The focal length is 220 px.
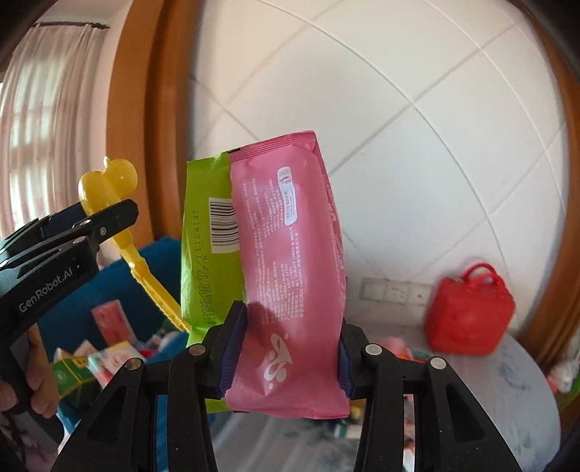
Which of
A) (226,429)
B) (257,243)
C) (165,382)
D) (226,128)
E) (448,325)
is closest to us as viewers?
(165,382)

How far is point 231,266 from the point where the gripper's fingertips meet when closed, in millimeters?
44

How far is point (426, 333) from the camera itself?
0.610m

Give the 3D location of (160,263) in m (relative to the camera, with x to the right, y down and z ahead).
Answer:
(-0.398, 0.049, 0.624)

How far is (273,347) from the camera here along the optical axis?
0.342ft

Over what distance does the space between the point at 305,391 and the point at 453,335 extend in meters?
0.649

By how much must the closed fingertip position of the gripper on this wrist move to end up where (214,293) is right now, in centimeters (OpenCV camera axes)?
(-4.5, -0.8, 0.1)

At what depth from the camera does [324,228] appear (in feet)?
0.360

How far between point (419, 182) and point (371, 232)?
211 millimetres

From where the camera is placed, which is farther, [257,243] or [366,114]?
[366,114]

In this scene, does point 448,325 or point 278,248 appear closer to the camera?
point 278,248

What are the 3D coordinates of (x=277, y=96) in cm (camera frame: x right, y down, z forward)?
(-2.9, -44.9, 55.6)

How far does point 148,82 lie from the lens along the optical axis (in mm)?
502

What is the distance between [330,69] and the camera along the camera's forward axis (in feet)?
1.586

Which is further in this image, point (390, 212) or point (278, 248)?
point (390, 212)

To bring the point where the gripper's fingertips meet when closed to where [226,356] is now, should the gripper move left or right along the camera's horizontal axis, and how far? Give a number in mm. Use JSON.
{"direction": "left", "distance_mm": 25}

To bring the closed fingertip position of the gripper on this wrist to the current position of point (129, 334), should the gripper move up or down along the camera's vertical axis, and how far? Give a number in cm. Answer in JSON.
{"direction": "down", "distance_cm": 17.7}

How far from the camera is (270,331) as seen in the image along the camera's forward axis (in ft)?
0.352

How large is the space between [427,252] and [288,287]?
25.45 inches

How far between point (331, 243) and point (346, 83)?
612mm

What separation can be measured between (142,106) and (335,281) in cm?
81.7

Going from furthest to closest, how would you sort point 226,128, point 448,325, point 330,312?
point 226,128
point 448,325
point 330,312

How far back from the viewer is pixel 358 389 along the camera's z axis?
66mm

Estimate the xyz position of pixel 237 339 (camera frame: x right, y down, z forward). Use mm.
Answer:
(-23, 44, 98)

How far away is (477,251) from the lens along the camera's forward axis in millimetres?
528

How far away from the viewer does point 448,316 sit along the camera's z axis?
19.48 inches

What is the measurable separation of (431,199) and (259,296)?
2.048 ft
